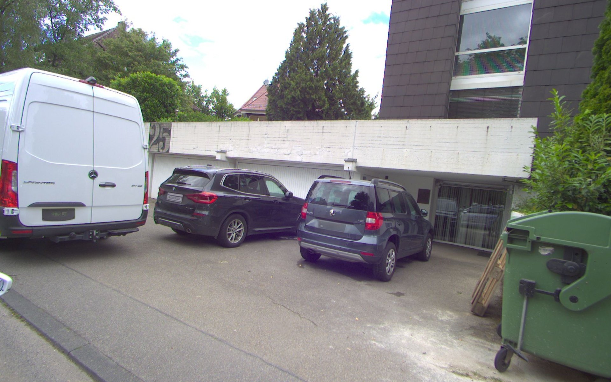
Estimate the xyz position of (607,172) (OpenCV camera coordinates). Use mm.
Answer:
(3481, -308, 3632)

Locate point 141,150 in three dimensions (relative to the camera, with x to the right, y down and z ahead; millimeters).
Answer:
(-2847, -810, 5393)

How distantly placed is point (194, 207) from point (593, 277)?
5761 mm

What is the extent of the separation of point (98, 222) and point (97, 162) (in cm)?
89

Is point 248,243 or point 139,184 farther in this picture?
point 248,243

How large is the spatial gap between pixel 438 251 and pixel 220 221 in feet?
20.5

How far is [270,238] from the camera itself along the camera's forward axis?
27.8ft

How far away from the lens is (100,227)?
4803 millimetres

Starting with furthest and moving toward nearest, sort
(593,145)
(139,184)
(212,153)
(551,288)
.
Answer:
1. (212,153)
2. (139,184)
3. (593,145)
4. (551,288)

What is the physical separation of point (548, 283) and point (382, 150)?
21.7 ft

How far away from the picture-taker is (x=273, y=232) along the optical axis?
782 centimetres

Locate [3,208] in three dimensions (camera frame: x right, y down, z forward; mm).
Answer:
(-3862, 117, 4004)

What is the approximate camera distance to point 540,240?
2.59 meters

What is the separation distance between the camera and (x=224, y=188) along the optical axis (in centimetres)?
643

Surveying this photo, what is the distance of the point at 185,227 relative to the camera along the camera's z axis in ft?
20.0

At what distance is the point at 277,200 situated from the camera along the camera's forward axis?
7.77 metres

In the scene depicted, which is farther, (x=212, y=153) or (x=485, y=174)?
(x=212, y=153)

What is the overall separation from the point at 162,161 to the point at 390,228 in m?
13.1

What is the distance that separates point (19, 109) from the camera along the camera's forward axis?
13.2 feet

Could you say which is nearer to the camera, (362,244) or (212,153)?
(362,244)

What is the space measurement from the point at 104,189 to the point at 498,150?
26.9ft

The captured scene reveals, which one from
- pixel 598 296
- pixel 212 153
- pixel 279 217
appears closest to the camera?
pixel 598 296

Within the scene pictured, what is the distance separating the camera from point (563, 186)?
11.9 feet
